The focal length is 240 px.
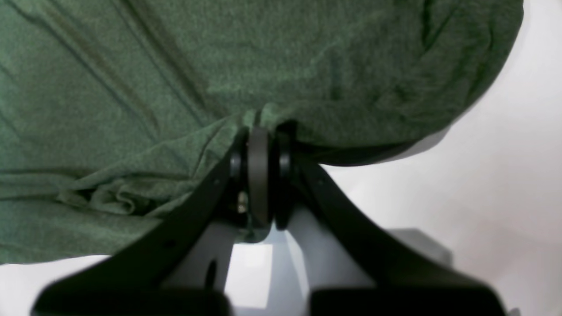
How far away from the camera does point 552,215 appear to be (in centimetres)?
10.9

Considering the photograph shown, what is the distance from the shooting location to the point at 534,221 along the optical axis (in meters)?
0.11

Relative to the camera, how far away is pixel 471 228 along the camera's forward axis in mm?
118

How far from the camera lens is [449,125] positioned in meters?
0.12

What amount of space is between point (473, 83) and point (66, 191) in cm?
25.5

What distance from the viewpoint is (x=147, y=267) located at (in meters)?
0.05

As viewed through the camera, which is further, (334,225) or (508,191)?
(508,191)

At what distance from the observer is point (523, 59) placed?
4.55 inches

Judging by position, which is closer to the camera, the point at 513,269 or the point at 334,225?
the point at 334,225

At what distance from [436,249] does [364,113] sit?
0.255 ft

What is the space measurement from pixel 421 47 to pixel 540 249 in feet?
0.36

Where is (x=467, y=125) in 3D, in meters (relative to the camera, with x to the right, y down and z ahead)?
(0.091, -0.016, 0.118)

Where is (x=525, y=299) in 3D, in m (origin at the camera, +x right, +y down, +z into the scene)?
(0.114, 0.066, 0.110)

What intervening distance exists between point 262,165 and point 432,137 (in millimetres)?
87

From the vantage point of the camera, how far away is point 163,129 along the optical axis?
0.508ft

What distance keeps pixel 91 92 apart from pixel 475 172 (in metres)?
0.24

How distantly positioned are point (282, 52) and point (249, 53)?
0.068 ft

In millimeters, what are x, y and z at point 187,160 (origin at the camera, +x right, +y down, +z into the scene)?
(-57, 2, 148)

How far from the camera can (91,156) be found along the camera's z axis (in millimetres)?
168

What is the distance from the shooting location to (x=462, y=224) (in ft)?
0.39
